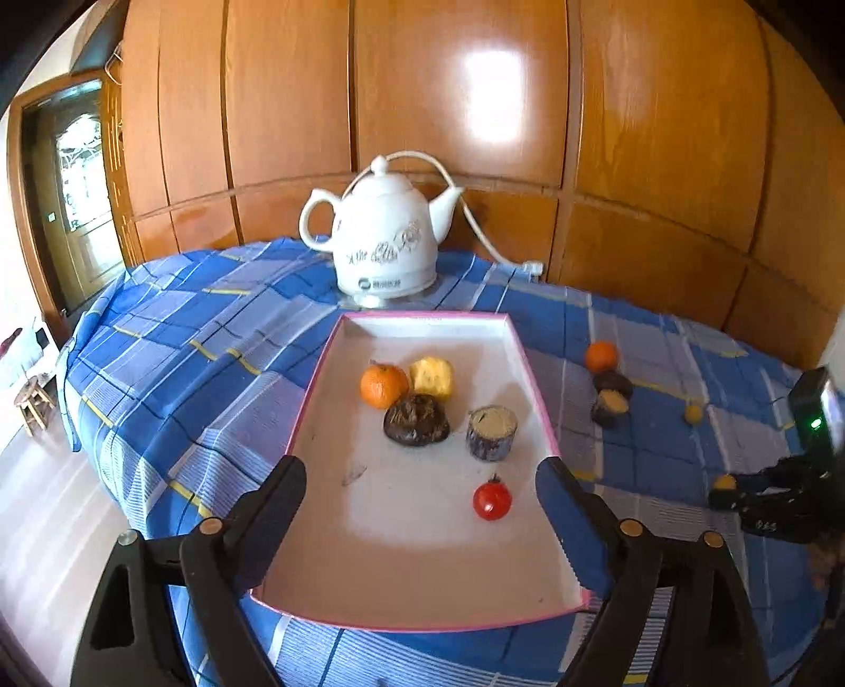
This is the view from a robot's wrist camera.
### Suppose a sound pulse were emitted from the camera. Which would it hit sooner, the dark brown fruit at (415,420) or the white ceramic electric kettle?
the dark brown fruit

### Is the claim 'the tomato at (491,499) is nearer the camera than the white ceramic electric kettle' true?
yes

